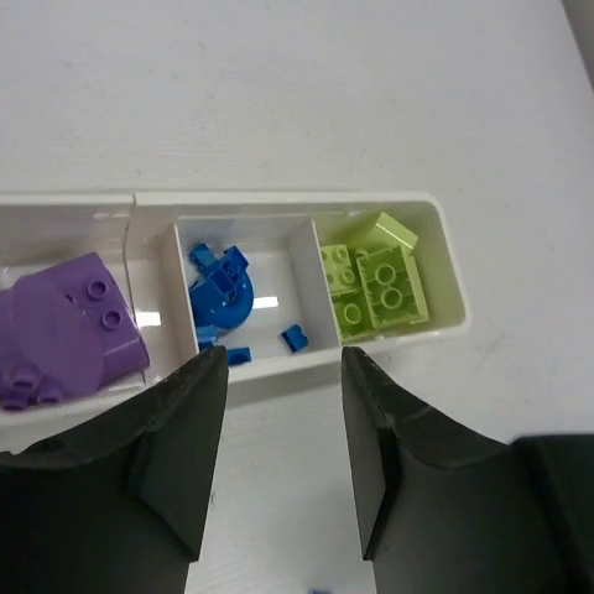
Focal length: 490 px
For the purple lego at (43, 340) and the small blue brick at (295, 337), which is farther from the gripper's fingertips?
1) the purple lego
2) the small blue brick
Answer:
2
As pictured, is the white tray at (142, 234) to the right or the left of the gripper fingers?
1) right
2) left
Answer:
2
If you start at the small blue brick at (295, 337) and move toward the white tray at (142, 234) in the picture, do you go down or up?
1) up
2) down
Answer:
1
